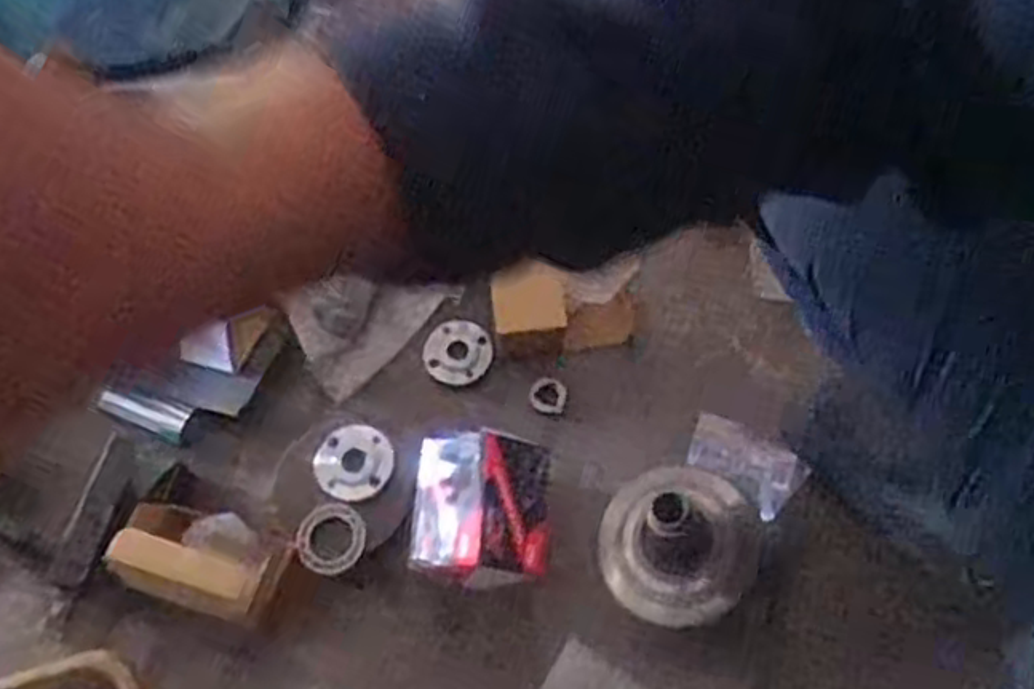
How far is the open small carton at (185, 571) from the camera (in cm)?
63.2
